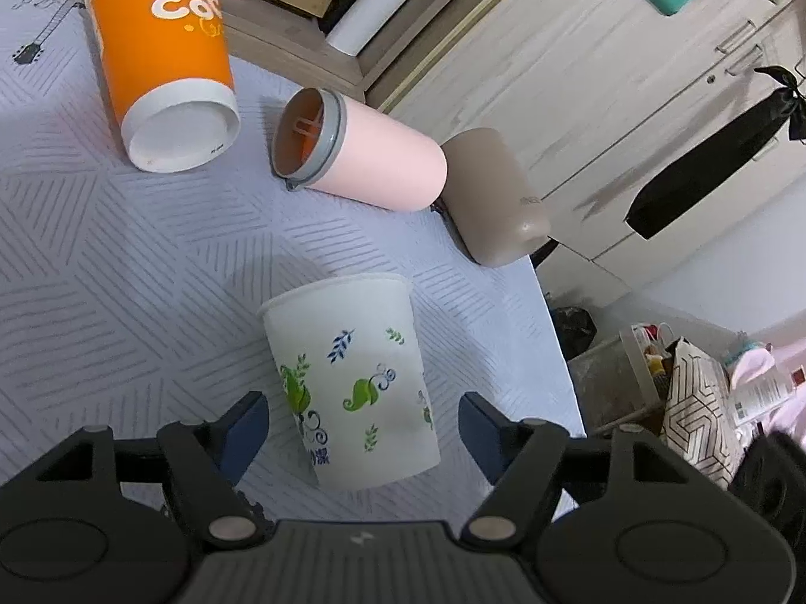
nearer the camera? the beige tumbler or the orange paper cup The orange paper cup.
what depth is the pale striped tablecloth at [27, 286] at 14.3 centimetres.
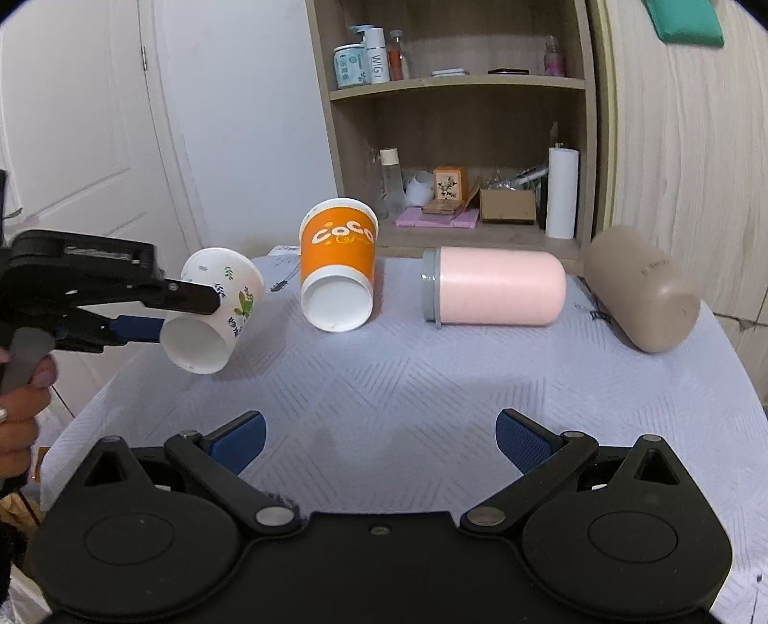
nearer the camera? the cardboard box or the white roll The white roll.
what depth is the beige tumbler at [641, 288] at 21.3 centimetres.
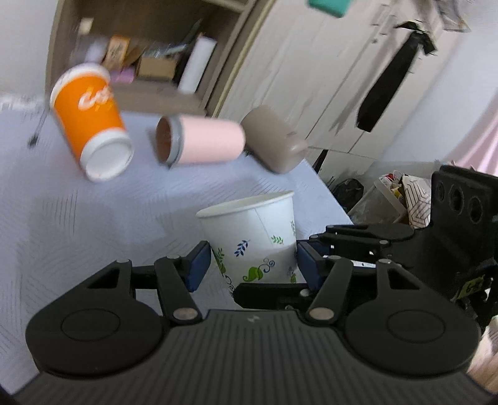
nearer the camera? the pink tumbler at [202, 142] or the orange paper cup The orange paper cup.
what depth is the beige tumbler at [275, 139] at 35.2 centimetres.
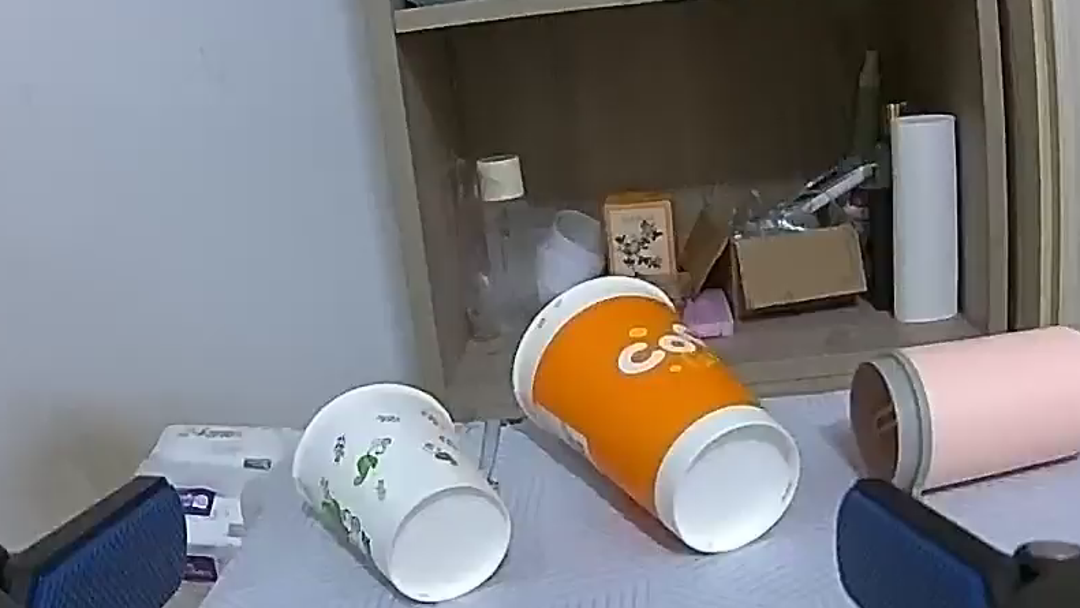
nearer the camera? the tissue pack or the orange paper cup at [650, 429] The orange paper cup.
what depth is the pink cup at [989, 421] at 39.2 centimetres.
